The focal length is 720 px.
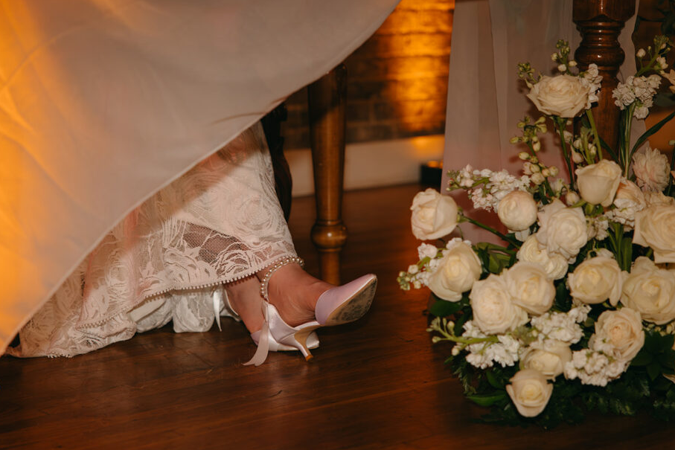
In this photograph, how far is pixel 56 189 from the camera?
745 millimetres

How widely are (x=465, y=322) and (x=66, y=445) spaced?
52cm

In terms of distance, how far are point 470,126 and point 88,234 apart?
77 centimetres

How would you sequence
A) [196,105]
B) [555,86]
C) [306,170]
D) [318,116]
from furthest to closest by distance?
[306,170] > [318,116] > [555,86] > [196,105]

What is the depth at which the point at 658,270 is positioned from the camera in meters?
0.91

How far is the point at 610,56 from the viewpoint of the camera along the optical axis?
1094 mm

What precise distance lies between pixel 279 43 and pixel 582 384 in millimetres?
556

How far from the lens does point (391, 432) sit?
0.87 meters

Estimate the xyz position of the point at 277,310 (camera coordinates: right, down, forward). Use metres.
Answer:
(-0.09, 0.13, 1.10)

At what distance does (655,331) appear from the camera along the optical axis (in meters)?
0.90

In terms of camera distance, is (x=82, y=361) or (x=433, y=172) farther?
(x=433, y=172)

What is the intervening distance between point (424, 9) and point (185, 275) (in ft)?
6.85

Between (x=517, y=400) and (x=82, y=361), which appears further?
(x=82, y=361)

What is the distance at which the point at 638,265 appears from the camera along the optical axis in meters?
0.93

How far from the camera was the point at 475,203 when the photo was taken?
3.20 feet

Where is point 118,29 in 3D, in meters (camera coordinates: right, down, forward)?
(-0.24, -0.22, 0.81)

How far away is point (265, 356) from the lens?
110 centimetres

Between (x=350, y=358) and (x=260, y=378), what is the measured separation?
145 mm

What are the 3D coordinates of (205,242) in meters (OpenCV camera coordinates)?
(-0.20, 0.03, 1.10)

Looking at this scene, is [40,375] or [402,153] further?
[402,153]

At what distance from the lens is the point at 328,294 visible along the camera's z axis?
1.01 metres

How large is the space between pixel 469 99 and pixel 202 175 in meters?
0.51

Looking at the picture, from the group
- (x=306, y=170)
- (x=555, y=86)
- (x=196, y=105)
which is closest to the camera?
(x=196, y=105)
